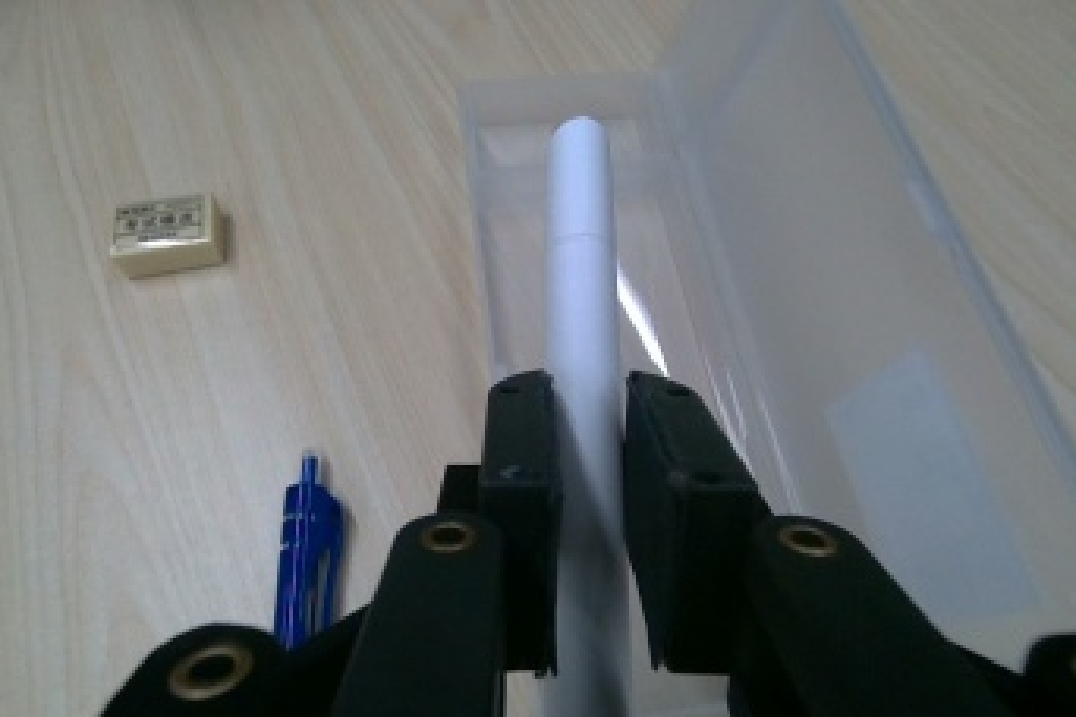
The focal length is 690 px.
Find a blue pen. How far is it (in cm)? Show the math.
Pixel: (313, 517)
Endpoints: (280, 550), (339, 555)
Size in the image = √((339 − 280)² + (555 − 550)²) = 59 px
True size ≈ 1.5 cm
Depth = focal length × true size ÷ size in the image = 690 × 1.5 ÷ 59 = 17.5 cm
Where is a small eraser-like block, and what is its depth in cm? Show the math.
Pixel: (168, 227)
Endpoints: (116, 241), (222, 229)
Size in the image = √((222 − 116)² + (241 − 229)²) = 107 px
True size ≈ 3.3 cm
Depth = focal length × true size ÷ size in the image = 690 × 3.3 ÷ 107 = 21.3 cm
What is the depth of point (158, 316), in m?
0.220
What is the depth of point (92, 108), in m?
0.261
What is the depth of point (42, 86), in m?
0.265
